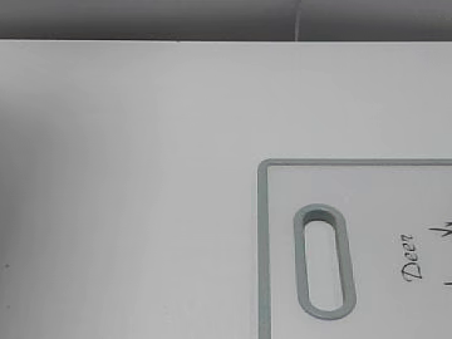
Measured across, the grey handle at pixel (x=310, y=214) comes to 41 mm.
